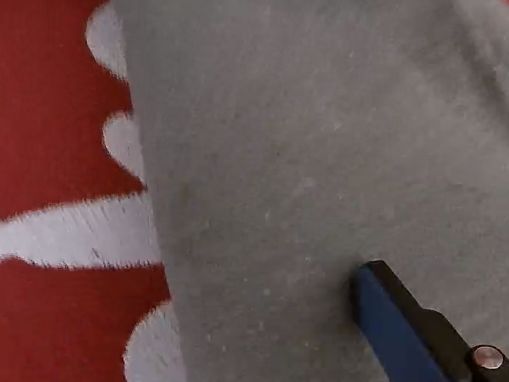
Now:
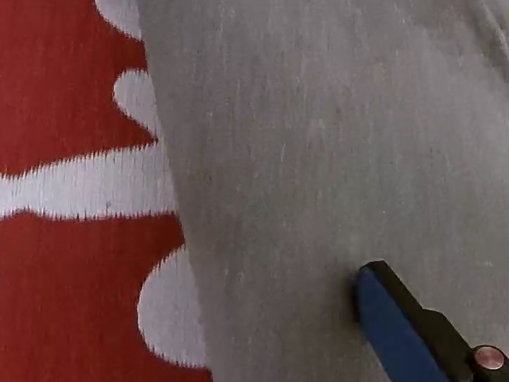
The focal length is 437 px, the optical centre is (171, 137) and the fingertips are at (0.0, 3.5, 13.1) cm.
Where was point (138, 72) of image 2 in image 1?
[128, 116]
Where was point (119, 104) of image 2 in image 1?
[108, 149]
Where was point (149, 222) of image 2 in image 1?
[138, 273]
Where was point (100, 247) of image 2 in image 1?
[88, 297]
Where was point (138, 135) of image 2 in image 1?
[126, 183]
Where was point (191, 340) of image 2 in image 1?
out of view
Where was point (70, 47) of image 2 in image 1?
[59, 87]
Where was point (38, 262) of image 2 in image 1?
[26, 310]
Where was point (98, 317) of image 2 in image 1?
[85, 367]
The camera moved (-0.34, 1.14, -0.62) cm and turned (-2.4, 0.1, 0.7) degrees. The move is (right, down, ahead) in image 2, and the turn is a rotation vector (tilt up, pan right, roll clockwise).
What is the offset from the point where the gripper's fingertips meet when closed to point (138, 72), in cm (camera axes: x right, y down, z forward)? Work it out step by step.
In image 1: (128, 116)
Lens distortion: small
With the camera's turn undone = (128, 116) rotated by (2.4, -0.1, -0.7) degrees = (127, 98)
Parallax in y = 98 - 72 = 26 px
Pixels from centre = 98 - 137 = -39 px
Depth = (focal length × move down - pixels from centre × move ahead) / parallax = (437 × 1.14 - (-39) × (-0.62)) / 26 = (498.18 - 24.18) / 26 = 474 / 26 = 18.2 cm
Right of the camera = (x - centre x) × depth / focal length = (138 - 171) × 18.2 / 437 = -1.4 cm
Down from the camera = (y - centre y) × depth / focal length = (72 - 137) × 18.2 / 437 = -2.7 cm
Offset = (right, down, depth) - fingertips = (-1.4, -2.7, 18.2) - (0.0, 3.5, 13.1) = (-1.4, -6.2, 5.1) cm
Between the fingers? no
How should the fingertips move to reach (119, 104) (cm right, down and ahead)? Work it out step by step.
In image 1: (108, 149)
Lens distortion: small
With the camera's turn undone = (108, 149) rotated by (2.4, -0.1, -0.7) degrees = (107, 131)
Parallax in y = 131 - 104 = 27 px
Pixels from centre = 131 - 137 = -6 px
Depth = (focal length × move down - pixels from centre × move ahead) / parallax = (437 × 1.14 - (-6) × (-0.62)) / 27 = (498.18 - 3.72) / 27 = 494.46 / 27 = 18.3 cm
Right of the camera = (x - centre x) × depth / focal length = (119 - 171) × 18.3 / 437 = -2.2 cm
Down from the camera = (y - centre y) × depth / focal length = (104 - 137) × 18.3 / 437 = -1.4 cm
Offset = (right, down, depth) - fingertips = (-2.2, -1.4, 18.3) - (0.0, 3.5, 13.1) = (-2.2, -4.9, 5.2) cm
Between the fingers? no
